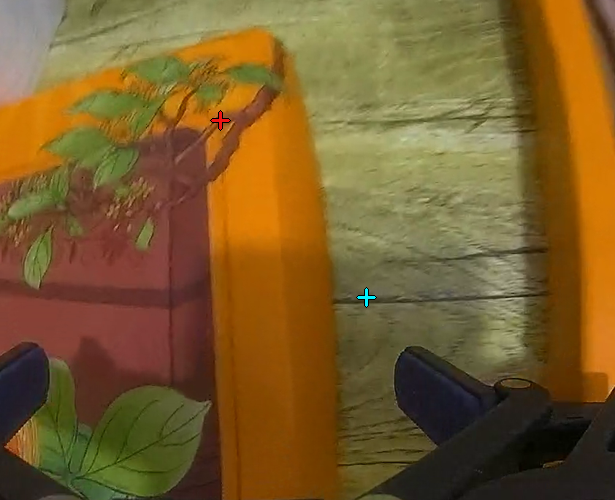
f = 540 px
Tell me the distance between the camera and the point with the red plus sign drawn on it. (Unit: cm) 20.0 cm
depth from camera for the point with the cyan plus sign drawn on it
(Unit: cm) 20.7 cm
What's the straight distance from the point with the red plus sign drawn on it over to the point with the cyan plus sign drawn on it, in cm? 8.6 cm
